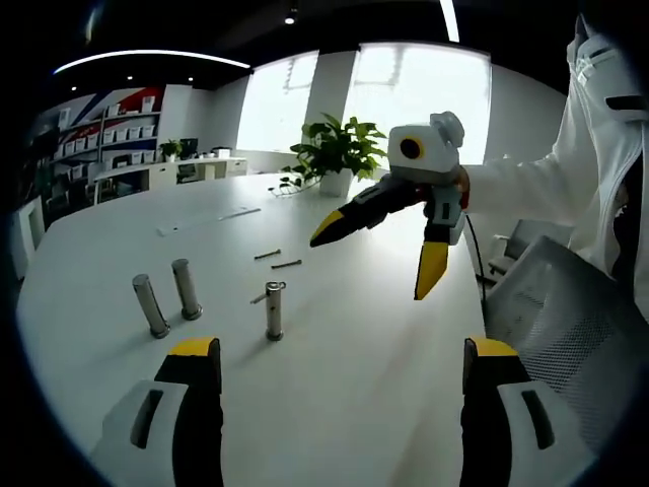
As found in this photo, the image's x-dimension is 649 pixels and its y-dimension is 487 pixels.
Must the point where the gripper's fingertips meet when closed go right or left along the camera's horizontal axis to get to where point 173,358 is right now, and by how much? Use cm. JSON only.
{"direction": "left", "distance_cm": 7.4}

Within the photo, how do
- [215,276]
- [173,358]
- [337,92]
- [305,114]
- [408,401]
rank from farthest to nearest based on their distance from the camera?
[305,114]
[337,92]
[215,276]
[408,401]
[173,358]

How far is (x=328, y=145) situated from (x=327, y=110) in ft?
7.305

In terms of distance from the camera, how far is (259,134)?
330.2 centimetres

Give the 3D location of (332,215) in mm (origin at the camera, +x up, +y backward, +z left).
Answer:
(38, -243, 7)

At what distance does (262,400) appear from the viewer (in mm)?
132

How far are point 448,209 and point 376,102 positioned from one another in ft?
8.822

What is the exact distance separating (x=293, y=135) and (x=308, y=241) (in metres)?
3.152

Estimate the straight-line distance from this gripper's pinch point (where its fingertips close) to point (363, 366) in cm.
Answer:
8.9

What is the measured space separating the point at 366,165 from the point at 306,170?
0.252 meters

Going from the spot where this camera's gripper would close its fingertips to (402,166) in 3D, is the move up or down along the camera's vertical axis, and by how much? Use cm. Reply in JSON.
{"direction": "up", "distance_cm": 14.8}

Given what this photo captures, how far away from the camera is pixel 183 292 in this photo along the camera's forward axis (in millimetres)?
172

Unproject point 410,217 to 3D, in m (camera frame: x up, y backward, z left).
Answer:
(0.121, -0.806, -0.281)

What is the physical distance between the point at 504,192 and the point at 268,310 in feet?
1.032

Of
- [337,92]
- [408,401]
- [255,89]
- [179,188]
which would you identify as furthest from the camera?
[255,89]

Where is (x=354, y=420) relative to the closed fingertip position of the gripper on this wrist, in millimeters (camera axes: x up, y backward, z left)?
(-78, -14, -9)

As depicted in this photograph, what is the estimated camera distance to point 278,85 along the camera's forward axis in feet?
9.256

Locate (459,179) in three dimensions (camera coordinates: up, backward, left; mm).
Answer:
(80, -212, -141)

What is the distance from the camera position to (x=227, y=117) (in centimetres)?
356.0

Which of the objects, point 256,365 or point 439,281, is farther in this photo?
point 439,281

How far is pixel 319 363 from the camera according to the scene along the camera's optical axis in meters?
0.180

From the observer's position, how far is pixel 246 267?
302 mm

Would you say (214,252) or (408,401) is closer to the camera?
(408,401)

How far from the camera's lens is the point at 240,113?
132.42 inches

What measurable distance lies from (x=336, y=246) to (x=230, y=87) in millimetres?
5191

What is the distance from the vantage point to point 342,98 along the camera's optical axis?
233.5 cm

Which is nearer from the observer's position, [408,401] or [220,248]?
[408,401]
